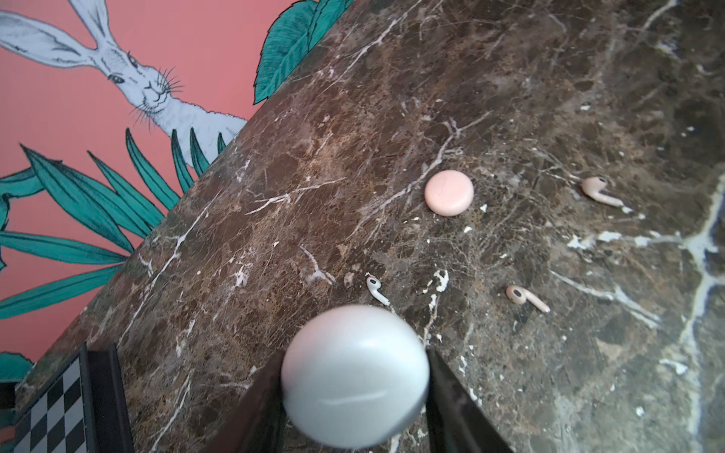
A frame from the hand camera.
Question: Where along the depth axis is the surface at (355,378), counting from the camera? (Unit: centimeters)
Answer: about 7.3 cm

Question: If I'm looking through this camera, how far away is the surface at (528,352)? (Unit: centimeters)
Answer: about 20.8 cm

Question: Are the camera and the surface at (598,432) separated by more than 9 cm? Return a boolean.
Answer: true

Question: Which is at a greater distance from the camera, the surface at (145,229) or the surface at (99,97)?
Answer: the surface at (145,229)

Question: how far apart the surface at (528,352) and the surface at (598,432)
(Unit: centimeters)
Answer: about 5.5 cm

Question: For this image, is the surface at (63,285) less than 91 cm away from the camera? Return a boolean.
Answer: true

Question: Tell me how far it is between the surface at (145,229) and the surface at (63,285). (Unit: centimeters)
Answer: about 14.6 cm

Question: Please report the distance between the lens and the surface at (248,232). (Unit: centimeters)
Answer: about 38.1 cm

